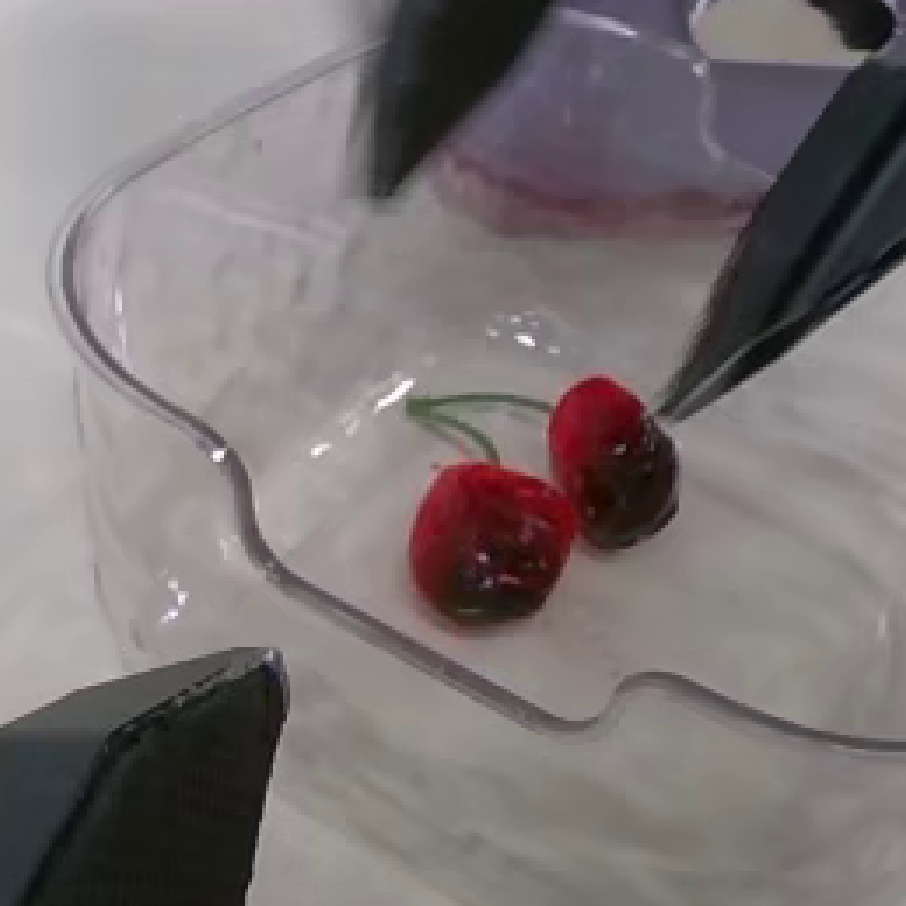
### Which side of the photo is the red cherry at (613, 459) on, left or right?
right

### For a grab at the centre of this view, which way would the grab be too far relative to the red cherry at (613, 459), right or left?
left

